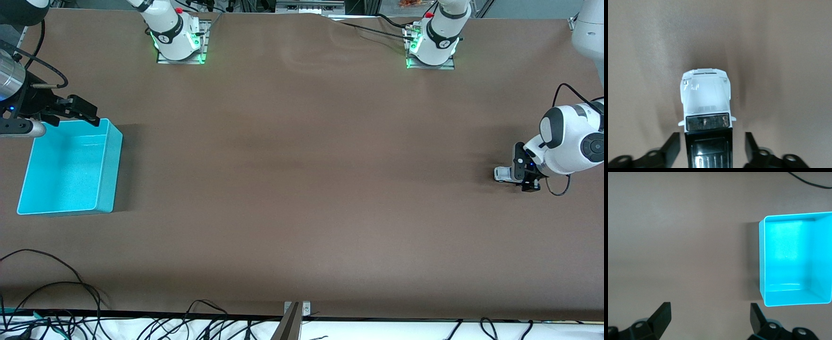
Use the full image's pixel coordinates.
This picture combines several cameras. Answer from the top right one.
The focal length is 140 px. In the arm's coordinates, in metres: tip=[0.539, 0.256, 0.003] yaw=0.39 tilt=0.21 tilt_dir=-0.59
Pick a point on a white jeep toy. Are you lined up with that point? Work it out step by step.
White jeep toy: pixel (707, 116)
Where the gripper would land: (712, 136)
Offset right in the picture ≈ -0.005 m
Offset up in the picture ≈ 0.043 m
Picture right, in the arm's axes = (cos(yaw), sin(yaw)) = (cos(0.39), sin(0.39)) = (0.925, 0.380)
Picture up, in the arm's axes = (-sin(yaw), cos(yaw)) = (-0.380, 0.925)
Move = offset right × picture right + offset up × picture up = -0.005 × (0.925, 0.380) + 0.043 × (-0.380, 0.925) = (-0.021, 0.038) m
Goal = tip + move = (0.539, 0.256) + (-0.021, 0.038) = (0.518, 0.294) m
Length of the move = √((-0.021)² + 0.038²) = 0.043 m
Lined up (within 0.02 m)? 0.043 ≥ 0.02, so no
